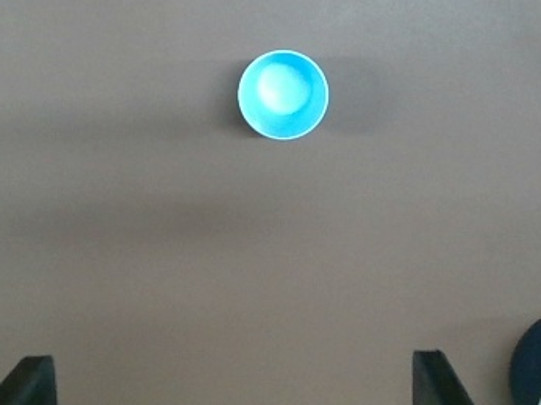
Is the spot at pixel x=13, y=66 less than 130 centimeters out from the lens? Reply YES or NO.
YES
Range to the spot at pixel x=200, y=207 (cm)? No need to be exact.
62 centimeters
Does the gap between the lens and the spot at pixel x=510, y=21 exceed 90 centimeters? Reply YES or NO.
NO
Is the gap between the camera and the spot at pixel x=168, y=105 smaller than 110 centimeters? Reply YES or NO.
YES
